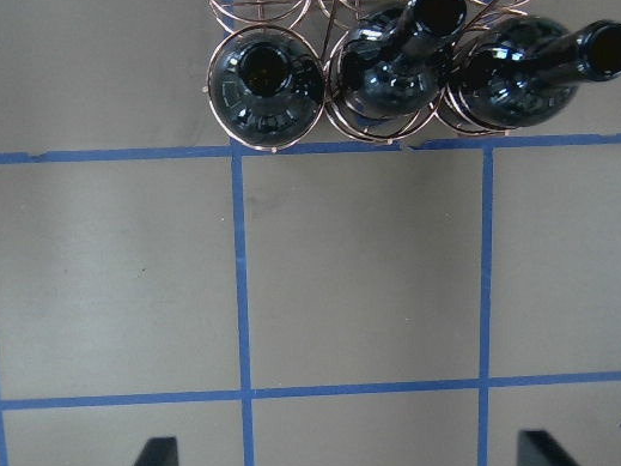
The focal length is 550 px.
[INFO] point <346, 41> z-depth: 37 centimetres.
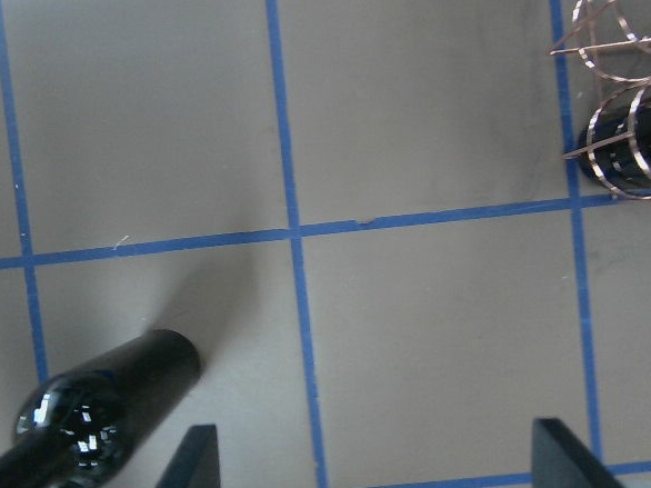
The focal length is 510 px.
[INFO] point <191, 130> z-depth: 45 centimetres.
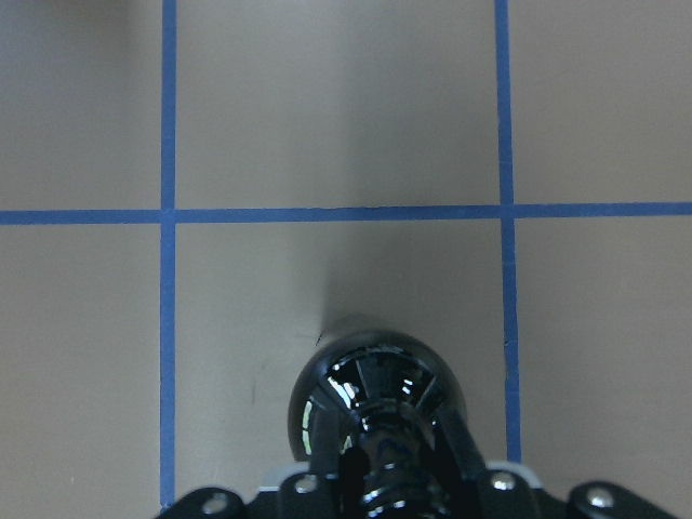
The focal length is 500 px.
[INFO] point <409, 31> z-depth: 36 centimetres.
